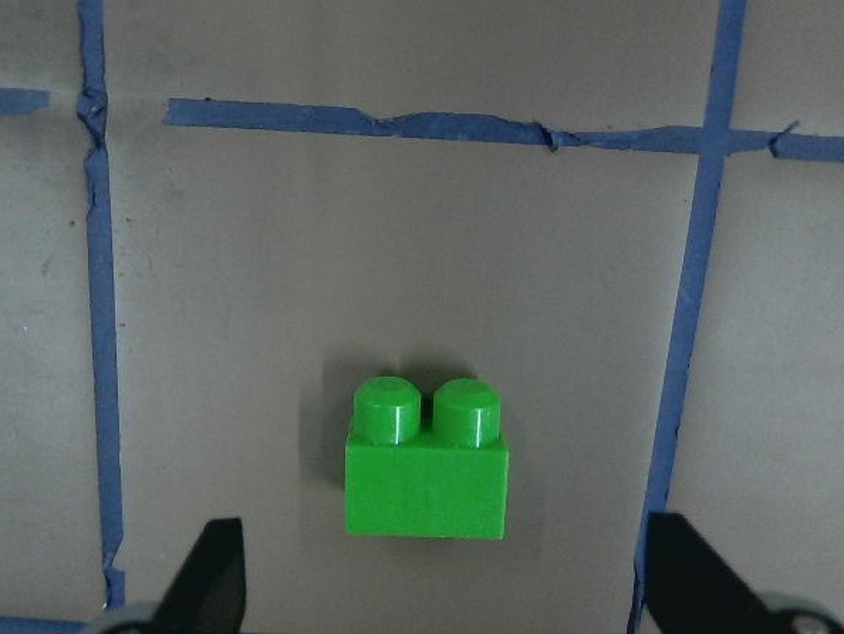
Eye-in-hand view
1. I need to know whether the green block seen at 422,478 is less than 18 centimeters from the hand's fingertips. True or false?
true
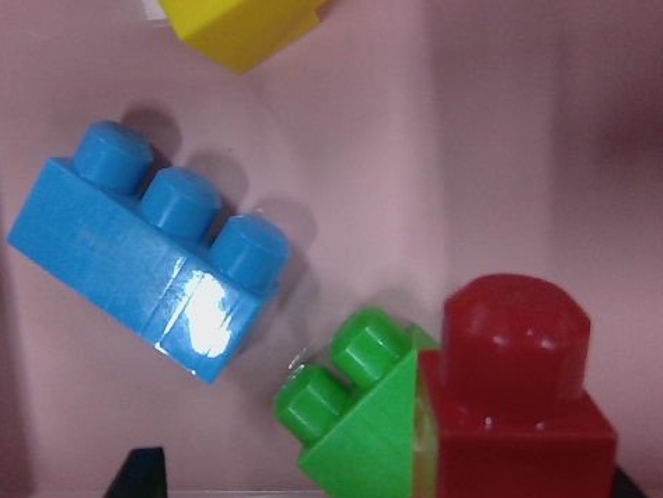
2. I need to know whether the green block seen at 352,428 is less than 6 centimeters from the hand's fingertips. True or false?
false
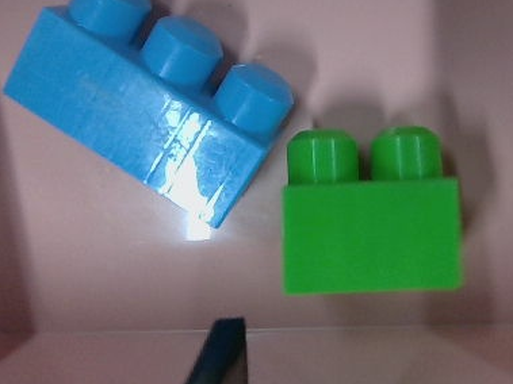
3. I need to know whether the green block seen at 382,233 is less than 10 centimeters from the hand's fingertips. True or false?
true
